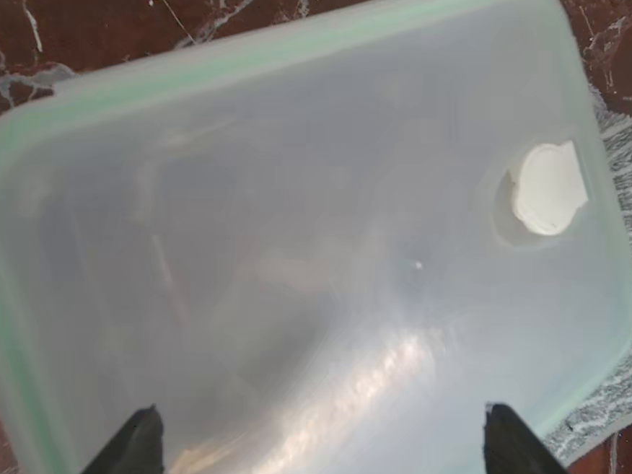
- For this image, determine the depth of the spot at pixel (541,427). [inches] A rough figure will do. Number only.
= 10
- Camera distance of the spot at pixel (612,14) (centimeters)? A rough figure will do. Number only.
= 30
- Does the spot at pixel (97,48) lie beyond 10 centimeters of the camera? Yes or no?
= yes
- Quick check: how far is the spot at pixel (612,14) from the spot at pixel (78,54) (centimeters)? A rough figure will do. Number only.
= 32
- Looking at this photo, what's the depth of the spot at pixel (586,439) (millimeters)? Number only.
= 285
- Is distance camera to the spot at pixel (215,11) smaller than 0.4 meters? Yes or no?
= yes
